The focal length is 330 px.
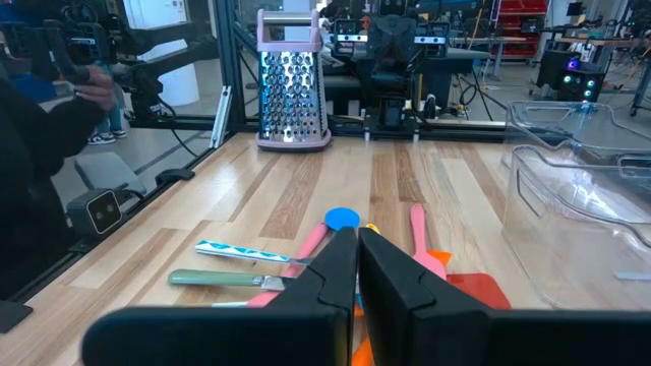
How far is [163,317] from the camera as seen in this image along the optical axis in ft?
0.112

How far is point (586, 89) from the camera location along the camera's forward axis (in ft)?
11.822

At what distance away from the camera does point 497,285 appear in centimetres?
32.4

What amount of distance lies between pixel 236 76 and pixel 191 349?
79.1 cm

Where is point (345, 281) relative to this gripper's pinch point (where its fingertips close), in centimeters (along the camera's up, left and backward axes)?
(-0.1, 0.7, 4.2)

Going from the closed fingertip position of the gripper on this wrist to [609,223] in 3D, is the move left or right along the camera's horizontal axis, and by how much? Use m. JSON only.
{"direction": "right", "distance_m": 0.210}

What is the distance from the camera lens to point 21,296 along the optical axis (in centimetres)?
31.9

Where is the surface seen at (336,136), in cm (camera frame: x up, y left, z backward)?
(11.4, -1.9, -76.0)

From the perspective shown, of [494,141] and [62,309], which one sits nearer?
[62,309]

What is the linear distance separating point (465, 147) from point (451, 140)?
0.047 m

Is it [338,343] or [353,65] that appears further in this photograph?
[353,65]

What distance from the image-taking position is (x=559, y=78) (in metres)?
3.763

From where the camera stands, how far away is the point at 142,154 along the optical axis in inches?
105.64

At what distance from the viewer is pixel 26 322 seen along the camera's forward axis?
292mm

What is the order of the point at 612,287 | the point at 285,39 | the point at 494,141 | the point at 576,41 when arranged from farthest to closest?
the point at 576,41 → the point at 494,141 → the point at 285,39 → the point at 612,287

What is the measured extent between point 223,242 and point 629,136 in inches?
26.01

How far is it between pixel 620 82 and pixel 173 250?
520.2 cm

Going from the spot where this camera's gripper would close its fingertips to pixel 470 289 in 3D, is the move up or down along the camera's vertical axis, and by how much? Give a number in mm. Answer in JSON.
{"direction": "down", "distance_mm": 81}

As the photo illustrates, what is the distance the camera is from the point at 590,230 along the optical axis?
267mm

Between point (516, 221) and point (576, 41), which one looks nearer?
point (516, 221)

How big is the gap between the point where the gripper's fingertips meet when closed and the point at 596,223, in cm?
25.5

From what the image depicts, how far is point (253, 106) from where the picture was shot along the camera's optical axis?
819mm

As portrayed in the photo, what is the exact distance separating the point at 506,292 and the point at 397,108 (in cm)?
48.6

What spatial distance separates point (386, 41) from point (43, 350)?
527mm

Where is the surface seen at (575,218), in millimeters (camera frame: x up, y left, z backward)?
(-26, -202, -267)

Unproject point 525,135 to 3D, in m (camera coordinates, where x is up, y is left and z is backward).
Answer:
(0.082, -0.318, -0.529)

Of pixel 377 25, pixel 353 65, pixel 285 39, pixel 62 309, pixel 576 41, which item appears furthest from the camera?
pixel 576 41
